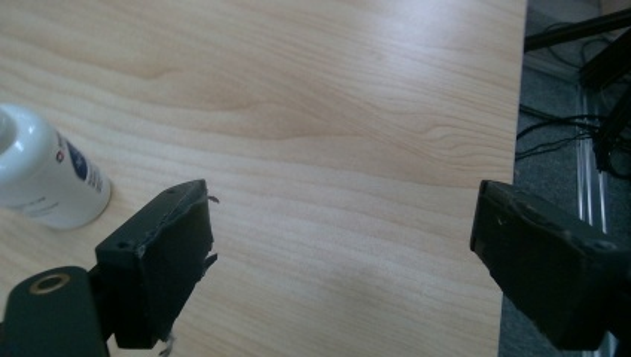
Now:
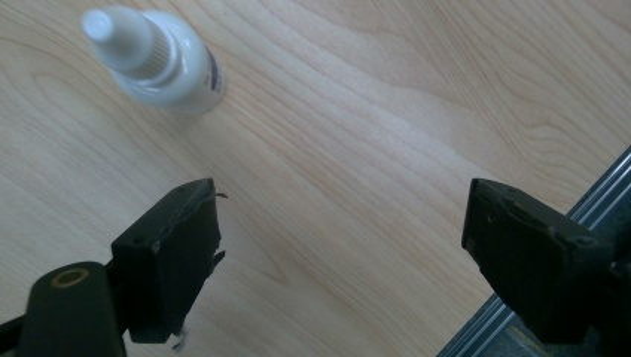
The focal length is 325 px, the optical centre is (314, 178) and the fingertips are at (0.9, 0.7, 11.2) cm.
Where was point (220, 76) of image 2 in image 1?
[96, 174]
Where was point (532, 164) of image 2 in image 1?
[446, 161]
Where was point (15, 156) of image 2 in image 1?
out of view
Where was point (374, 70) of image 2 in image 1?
[258, 134]
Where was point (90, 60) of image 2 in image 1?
out of view
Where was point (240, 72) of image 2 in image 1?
[125, 174]
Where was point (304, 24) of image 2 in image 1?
[180, 119]
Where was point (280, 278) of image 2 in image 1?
out of view
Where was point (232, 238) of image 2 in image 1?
out of view
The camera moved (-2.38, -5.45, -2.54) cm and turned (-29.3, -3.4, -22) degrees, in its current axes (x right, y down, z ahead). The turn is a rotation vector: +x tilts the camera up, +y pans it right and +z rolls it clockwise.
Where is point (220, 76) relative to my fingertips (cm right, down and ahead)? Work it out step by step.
In image 1: (96, 174)
Lens distortion: small
Without the rotation = (96, 174) rotated by (29.3, 3.4, 22) degrees = (133, -103)
Shift in y = -103 − 76 = -179 px
Pixels from centre = -103 − 178 = -281 px
Depth = (focal length × move down − pixels from centre × move ahead) ÷ shift = (325 × (-5.45) − (-281) × (-2.54)) ÷ (-179) = (-1771.25 − 713.74) ÷ (-179) = -2484.99 ÷ (-179) = 13.9 cm
Right of the camera = (x − centre x) × depth ÷ focal length = (220 − 314) × 13.9 ÷ 325 = -4.0 cm
Down from the camera = (y − centre y) × depth ÷ focal length = (76 − 178) × 13.9 ÷ 325 = -4.4 cm
From the fingertips = (right, down, depth) − fingertips = (-4.0, -4.4, 13.9) − (0.9, 0.7, 11.2) = (-4.9, -5.1, 2.7) cm
Is that point where the fingertips would close? no
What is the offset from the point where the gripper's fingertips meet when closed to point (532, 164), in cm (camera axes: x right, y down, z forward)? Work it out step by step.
In image 1: (446, 161)
Lens distortion: small
Without the rotation = (446, 161) rotated by (29.3, 3.4, 22) degrees = (519, 44)
Shift in y = 44 − 164 = -120 px
Pixels from centre = 44 − 178 = -134 px
Depth = (focal length × move down − pixels from centre × move ahead) ÷ shift = (325 × (-5.45) − (-134) × (-2.54)) ÷ (-120) = (-1771.25 − 340.36) ÷ (-120) = -2111.61 ÷ (-120) = 17.6 cm
Right of the camera = (x − centre x) × depth ÷ focal length = (532 − 314) × 17.6 ÷ 325 = 11.8 cm
Down from the camera = (y − centre y) × depth ÷ focal length = (164 − 178) × 17.6 ÷ 325 = -0.8 cm
From the fingertips = (right, down, depth) − fingertips = (11.8, -0.8, 17.6) − (0.9, 0.7, 11.2) = (10.9, -1.5, 6.4) cm
Is that point where the fingertips would close? no
